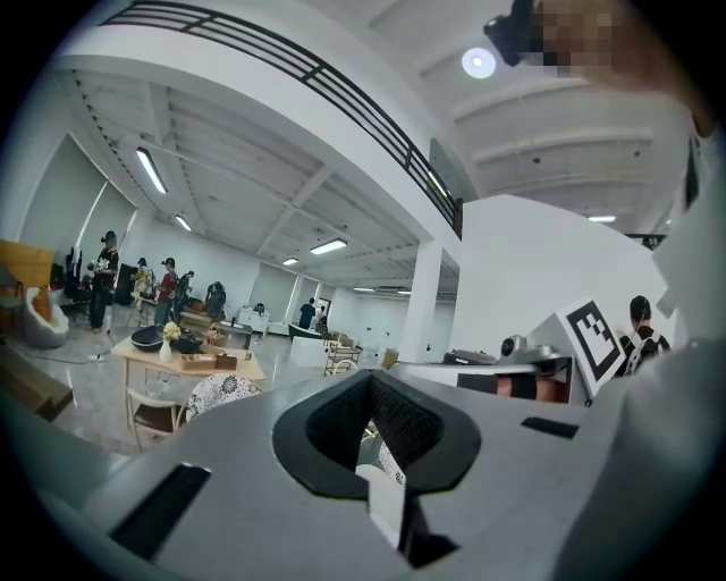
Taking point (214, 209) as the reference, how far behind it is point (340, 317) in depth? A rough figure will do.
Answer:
326 centimetres.
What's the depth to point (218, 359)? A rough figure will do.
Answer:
116 centimetres.
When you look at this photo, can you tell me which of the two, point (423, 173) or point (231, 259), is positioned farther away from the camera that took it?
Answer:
Point (231, 259).
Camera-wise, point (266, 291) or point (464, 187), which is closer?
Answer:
Point (464, 187).
